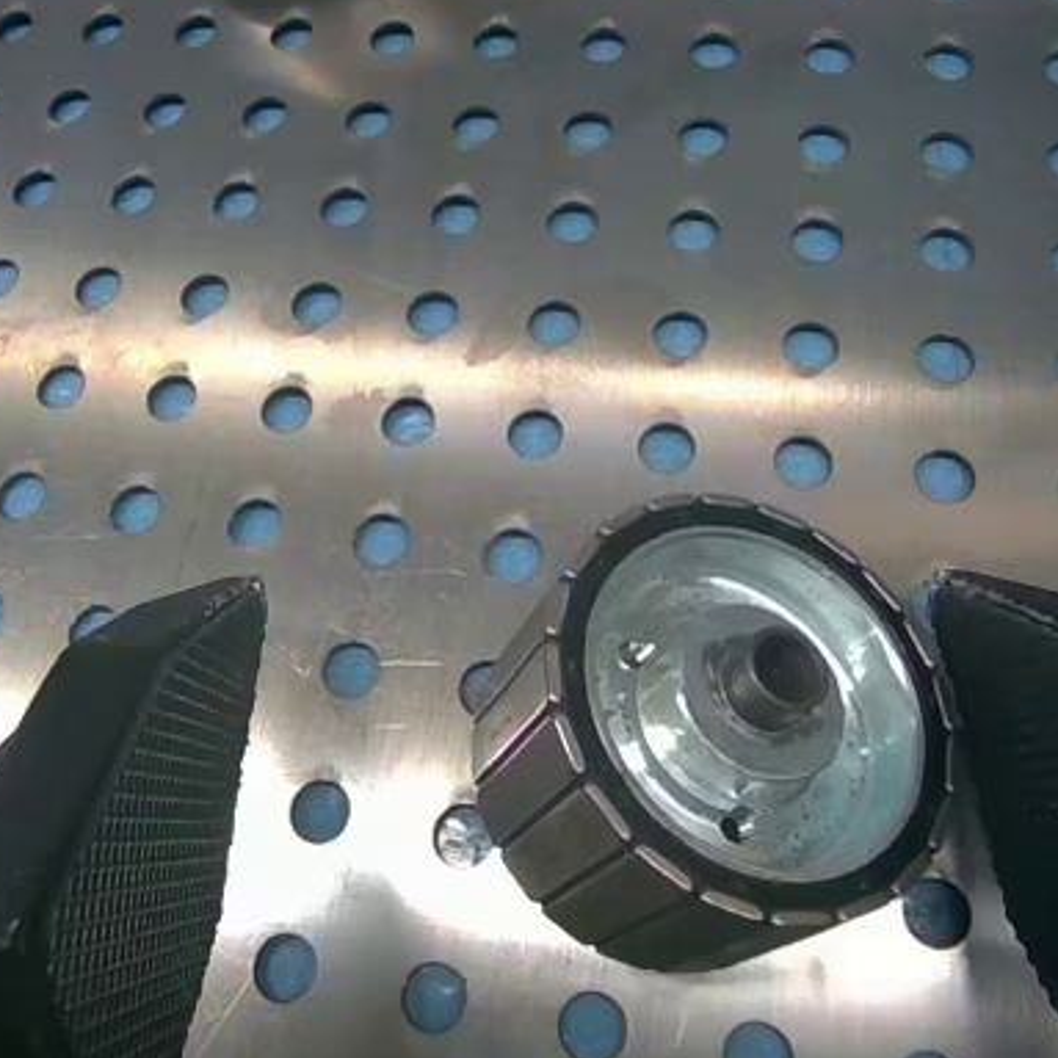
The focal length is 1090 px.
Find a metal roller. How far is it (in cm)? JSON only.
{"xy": [725, 727], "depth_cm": 9.2}
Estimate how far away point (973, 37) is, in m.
0.15
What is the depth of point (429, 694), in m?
0.12
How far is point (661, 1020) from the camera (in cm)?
10.6
